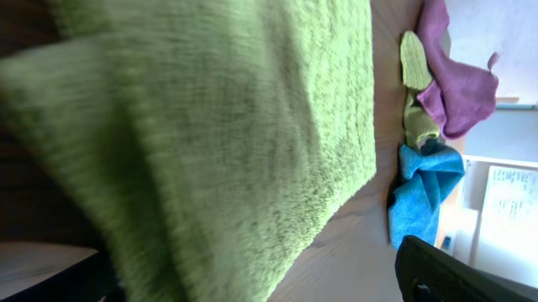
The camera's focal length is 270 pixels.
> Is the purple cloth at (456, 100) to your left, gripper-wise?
No
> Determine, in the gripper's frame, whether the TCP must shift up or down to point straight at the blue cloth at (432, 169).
down
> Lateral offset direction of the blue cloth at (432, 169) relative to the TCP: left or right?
right
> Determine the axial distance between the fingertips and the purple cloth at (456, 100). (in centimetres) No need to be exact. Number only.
28
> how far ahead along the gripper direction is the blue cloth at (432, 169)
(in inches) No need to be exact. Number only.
11
